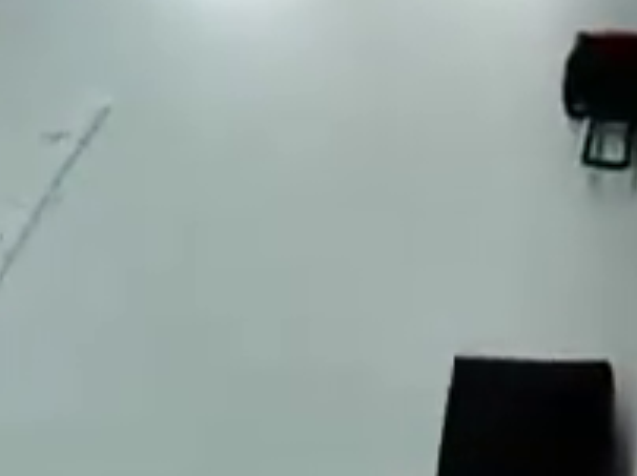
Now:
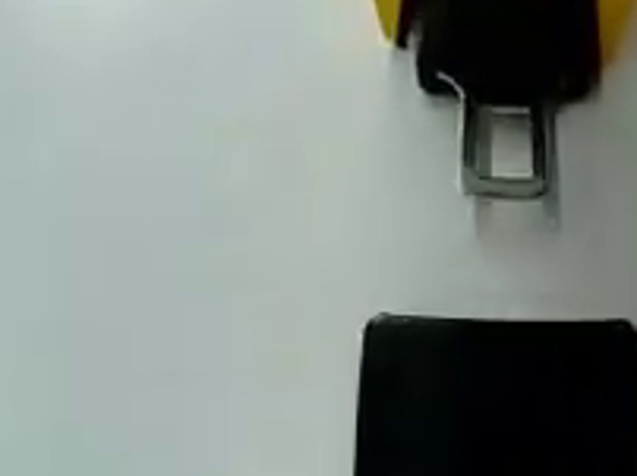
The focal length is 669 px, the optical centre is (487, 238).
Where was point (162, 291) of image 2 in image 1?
[333, 345]
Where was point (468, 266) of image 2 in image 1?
[542, 344]
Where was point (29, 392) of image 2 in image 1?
[231, 405]
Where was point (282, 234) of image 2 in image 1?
[419, 314]
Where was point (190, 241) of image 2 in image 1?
[355, 313]
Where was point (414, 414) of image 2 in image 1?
[486, 428]
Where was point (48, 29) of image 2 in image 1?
[243, 139]
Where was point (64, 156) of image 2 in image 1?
[261, 243]
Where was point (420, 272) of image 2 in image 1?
[510, 346]
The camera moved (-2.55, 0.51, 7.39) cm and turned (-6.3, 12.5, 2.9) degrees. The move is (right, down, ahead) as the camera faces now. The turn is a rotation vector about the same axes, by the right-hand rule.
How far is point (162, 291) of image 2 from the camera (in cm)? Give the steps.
Same point in image 1: (333, 345)
Lens distortion: too large to triangulate
Depth ≈ 15.3 cm
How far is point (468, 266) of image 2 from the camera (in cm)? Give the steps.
Same point in image 1: (542, 344)
Lens distortion: small
With the camera's turn undone = (542, 344) rotated by (6.3, -12.5, -2.9) degrees = (399, 270)
Parallax in x = 399 - 468 = -69 px
Pixels from centre = 399 - 487 = -88 px
Depth = (focal length · move right - pixels from centre · move ahead) / parallax = (669 · (-2.55) - (-88) · 7.39) / (-69) = (-1705.95 - (-650.32)) / (-69) = -1055.63 / (-69) = 15.3 cm
